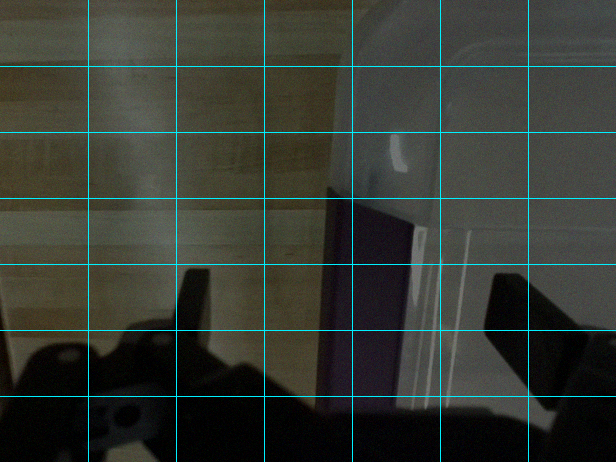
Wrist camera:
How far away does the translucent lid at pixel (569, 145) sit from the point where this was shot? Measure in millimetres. 201 mm
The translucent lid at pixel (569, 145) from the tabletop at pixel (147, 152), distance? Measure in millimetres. 258 mm
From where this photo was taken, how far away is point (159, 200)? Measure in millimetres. 360 mm
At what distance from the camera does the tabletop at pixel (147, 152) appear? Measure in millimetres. 350 mm
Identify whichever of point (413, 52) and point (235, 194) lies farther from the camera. point (235, 194)
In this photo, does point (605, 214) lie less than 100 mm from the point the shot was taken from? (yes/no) no
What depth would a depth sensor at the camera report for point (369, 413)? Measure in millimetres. 97 mm
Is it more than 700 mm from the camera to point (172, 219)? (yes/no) no
